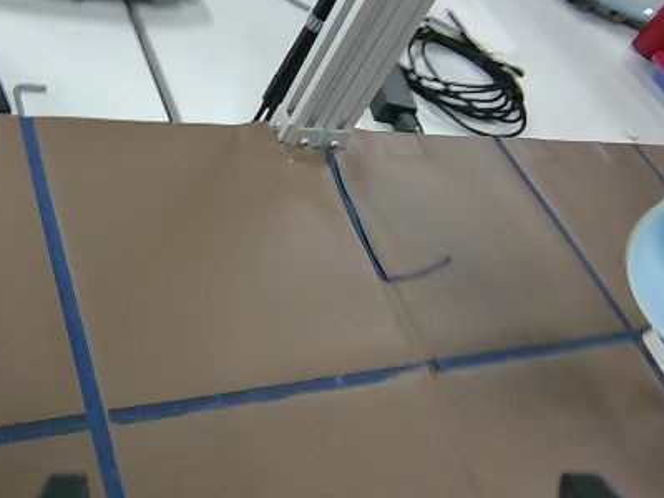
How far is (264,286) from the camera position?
540mm

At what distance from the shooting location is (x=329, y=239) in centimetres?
60.0

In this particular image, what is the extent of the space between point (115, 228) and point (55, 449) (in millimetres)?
161

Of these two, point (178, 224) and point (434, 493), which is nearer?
point (434, 493)

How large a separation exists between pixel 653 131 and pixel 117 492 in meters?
1.037

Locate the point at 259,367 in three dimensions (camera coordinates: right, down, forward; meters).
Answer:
(-0.047, 0.076, 0.496)

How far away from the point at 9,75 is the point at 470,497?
1.663ft

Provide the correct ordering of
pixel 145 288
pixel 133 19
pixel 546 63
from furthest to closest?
pixel 546 63 → pixel 133 19 → pixel 145 288

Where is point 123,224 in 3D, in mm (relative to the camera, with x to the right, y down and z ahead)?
(-142, -16, 515)

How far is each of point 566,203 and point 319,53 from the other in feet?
1.118

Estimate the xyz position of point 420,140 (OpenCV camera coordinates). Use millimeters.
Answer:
(85, -105, 747)

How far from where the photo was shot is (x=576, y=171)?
33.38 inches

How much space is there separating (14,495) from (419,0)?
414mm

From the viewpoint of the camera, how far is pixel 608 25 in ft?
4.608

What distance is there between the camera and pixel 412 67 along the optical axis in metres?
0.972

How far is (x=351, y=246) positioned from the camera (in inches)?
23.91

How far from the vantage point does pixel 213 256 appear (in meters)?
0.535

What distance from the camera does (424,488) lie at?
19.58 inches

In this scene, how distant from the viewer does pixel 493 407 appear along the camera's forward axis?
57.2cm

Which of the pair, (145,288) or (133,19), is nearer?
(145,288)

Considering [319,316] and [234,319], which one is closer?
[234,319]

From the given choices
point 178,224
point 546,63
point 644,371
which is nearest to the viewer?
point 178,224

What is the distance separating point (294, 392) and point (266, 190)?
17.5 cm
